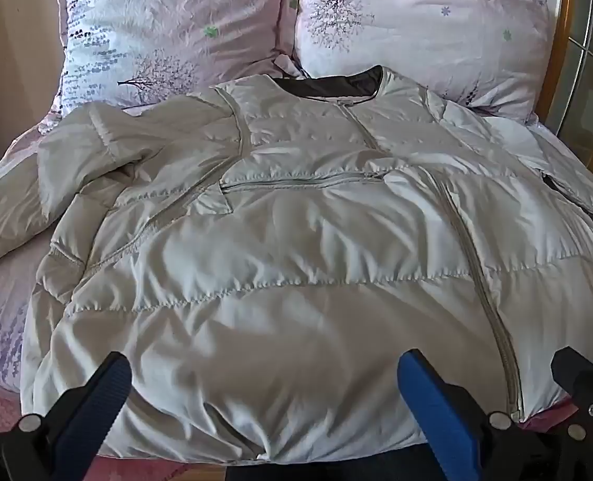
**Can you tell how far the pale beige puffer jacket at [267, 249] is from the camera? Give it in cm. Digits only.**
18.1

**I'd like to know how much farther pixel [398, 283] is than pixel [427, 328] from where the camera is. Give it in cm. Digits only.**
2.3

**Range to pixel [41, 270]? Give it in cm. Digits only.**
18.2

